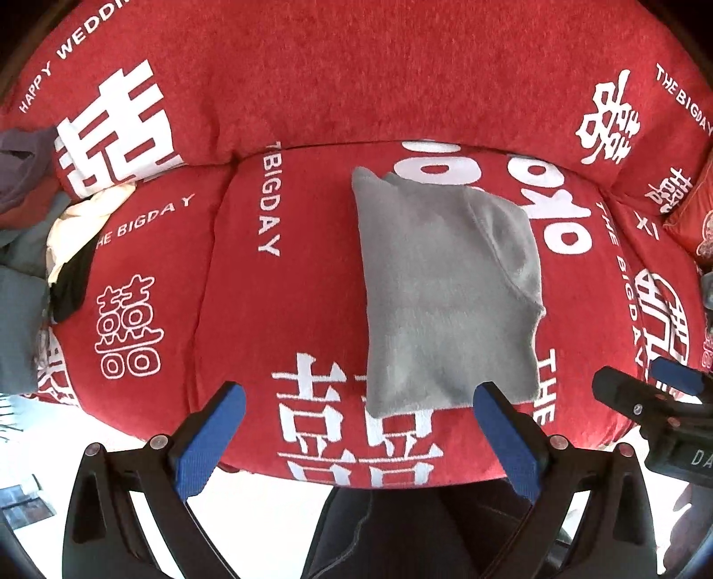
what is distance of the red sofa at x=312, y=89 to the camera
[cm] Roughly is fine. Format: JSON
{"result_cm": 28}

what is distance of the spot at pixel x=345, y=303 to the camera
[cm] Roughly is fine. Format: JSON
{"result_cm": 34}

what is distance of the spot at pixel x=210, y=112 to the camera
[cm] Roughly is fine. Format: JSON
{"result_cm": 31}

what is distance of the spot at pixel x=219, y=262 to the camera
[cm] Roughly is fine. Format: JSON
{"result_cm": 38}

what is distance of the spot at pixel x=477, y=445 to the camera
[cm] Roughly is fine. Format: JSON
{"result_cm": 31}

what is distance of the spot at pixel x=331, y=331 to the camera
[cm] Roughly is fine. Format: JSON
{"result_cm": 33}

